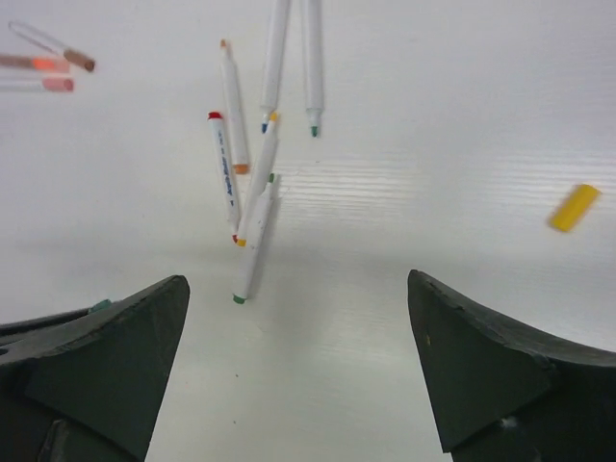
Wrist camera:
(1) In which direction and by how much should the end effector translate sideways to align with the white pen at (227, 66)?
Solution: left by 6.1 centimetres
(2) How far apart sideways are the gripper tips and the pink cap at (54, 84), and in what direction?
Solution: left by 25.4 centimetres
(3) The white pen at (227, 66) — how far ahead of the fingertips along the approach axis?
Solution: roughly 22.1 centimetres
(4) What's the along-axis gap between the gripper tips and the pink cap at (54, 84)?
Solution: roughly 28.3 centimetres
